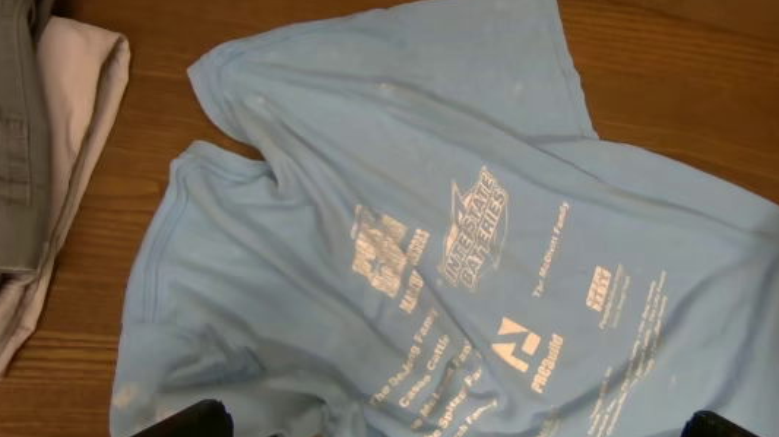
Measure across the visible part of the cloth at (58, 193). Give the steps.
Real size ~ 22.4 cm
Edge pixels: (33, 330), (90, 26)
Apparent size = sqrt((90 - 33)**2 + (330 - 26)**2) = 309 px
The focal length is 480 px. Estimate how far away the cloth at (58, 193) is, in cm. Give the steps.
Distance from the camera = focal length * real size / apparent size = 480 * 22.4 / 309 = 34.8 cm
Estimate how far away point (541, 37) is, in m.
0.47
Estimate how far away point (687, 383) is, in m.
0.47
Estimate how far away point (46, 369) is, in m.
0.34
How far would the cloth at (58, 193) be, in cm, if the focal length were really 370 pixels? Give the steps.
Distance from the camera = focal length * real size / apparent size = 370 * 22.4 / 309 = 26.8 cm
